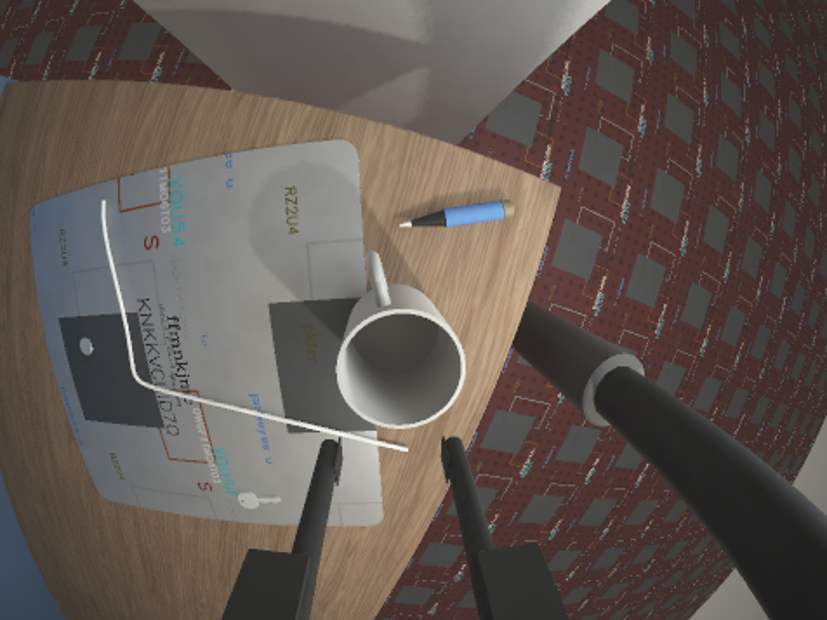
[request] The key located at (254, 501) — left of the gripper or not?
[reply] Yes.
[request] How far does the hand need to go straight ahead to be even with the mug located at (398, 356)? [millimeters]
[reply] 205 mm.
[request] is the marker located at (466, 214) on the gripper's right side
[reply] Yes.
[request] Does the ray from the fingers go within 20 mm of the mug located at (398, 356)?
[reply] No.
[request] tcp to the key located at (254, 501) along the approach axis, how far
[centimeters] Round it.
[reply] 20 cm.
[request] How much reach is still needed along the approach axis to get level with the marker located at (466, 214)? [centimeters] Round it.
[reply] 20 cm.
